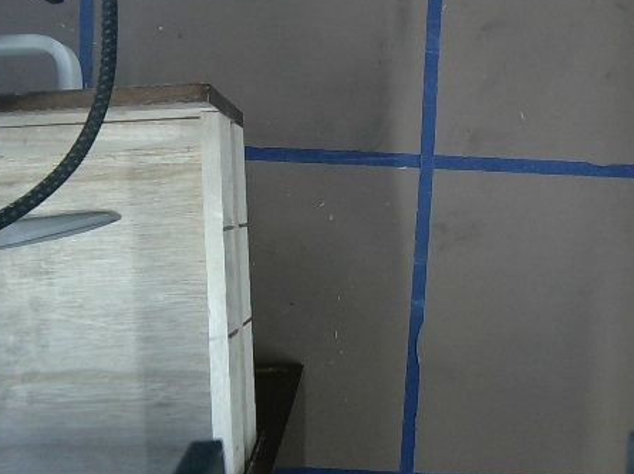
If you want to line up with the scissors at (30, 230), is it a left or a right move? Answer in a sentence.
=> To grasp the scissors at (30, 230), the jaws have to slide left.
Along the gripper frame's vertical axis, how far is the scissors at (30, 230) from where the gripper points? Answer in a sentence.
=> Seen from the wrist camera, the scissors at (30, 230) sit off the gripper axis vertically, at 2.7 cm up.
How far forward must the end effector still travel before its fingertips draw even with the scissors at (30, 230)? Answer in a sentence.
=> Looking down the gripper's axis, the fingertips are behind the scissors at (30, 230) by 19.8 cm.
